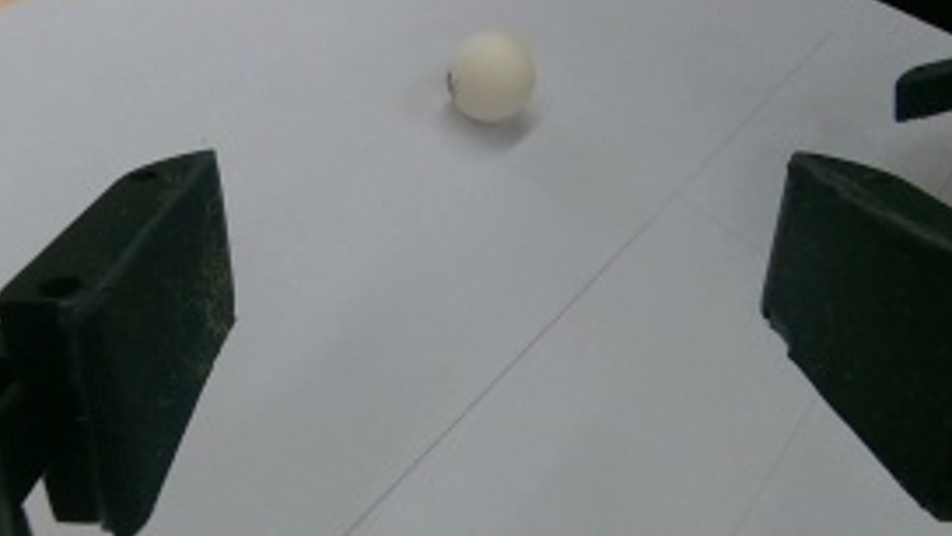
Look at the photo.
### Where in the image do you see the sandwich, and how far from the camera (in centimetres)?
I can't see the sandwich here.

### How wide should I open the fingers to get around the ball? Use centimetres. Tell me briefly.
About 3.8 centimeters.

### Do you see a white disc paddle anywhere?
nope

